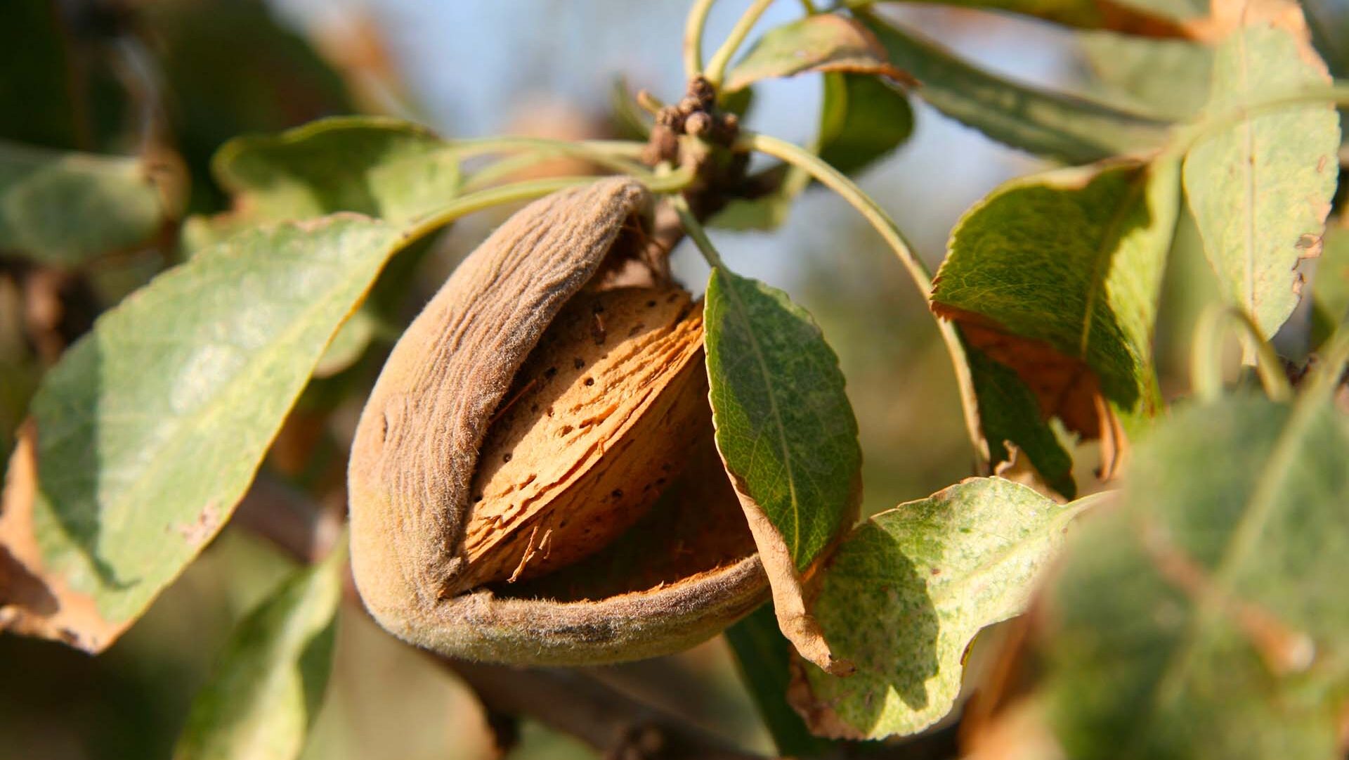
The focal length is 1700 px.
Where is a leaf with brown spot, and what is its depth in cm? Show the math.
Position in the image: (781, 441)
Opposite edges: (753, 280), (826, 668)
Size in pixels = √((826 − 753)² + (668 − 280)²) = 395 px
Actual size ≈ 3.2 cm
Distance = focal length × actual size ÷ size in pixels = 1700 × 3.2 ÷ 395 = 13.8 cm
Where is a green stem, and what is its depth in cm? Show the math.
Position in the image: (897, 247)
Opposite edges: (746, 131), (986, 460)
Size in pixels = √((986 − 746)² + (460 − 131)²) = 407 px
Actual size ≈ 3.6 cm
Distance = focal length × actual size ÷ size in pixels = 1700 × 3.6 ÷ 407 = 15.0 cm
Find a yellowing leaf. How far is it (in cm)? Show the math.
Position in the image: (1067, 287)
Opposite edges: (1067, 170), (1108, 470)
Size in pixels = √((1108 − 1067)² + (470 − 170)²) = 303 px
Actual size ≈ 2.6 cm
Distance = focal length × actual size ÷ size in pixels = 1700 × 2.6 ÷ 303 = 14.6 cm
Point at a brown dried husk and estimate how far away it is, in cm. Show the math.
Position in the image: (441, 466)
Opposite edges: (470, 255), (583, 660)
Size in pixels = √((583 − 470)² + (660 − 255)²) = 420 px
Actual size ≈ 3.4 cm
Distance = focal length × actual size ÷ size in pixels = 1700 × 3.4 ÷ 420 = 13.8 cm
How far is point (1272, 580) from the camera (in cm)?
10.7
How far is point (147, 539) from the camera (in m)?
0.155
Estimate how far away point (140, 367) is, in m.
0.164
